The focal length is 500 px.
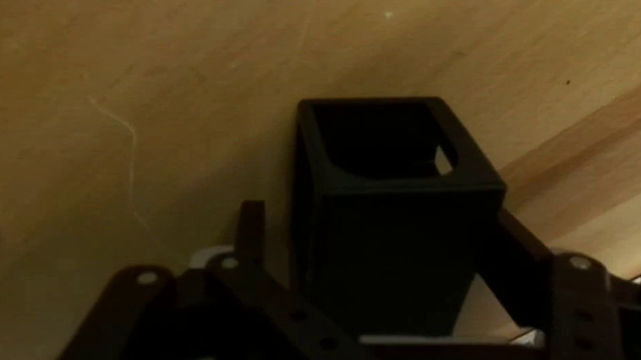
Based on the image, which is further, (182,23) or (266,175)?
(266,175)

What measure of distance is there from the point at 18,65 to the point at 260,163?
0.073 m

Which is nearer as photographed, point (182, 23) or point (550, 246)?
point (182, 23)

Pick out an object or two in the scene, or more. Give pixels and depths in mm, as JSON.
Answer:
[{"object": "black block", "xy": [393, 251], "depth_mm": 133}]

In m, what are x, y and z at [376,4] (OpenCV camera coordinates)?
(0.014, -0.046, 0.132)

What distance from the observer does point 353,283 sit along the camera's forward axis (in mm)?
139

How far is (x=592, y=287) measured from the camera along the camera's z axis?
0.380 feet

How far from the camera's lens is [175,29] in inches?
4.94

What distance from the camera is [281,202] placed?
171 mm

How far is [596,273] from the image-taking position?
12.4 cm

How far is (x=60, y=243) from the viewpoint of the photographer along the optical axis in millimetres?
165

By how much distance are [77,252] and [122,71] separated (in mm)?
74

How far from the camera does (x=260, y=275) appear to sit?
116 millimetres

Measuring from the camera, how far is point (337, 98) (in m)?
0.147

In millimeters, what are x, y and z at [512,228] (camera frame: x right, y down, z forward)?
(53, 14, 146)

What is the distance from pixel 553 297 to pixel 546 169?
0.290ft

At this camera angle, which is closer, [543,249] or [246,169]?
[543,249]

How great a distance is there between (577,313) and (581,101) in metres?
0.089
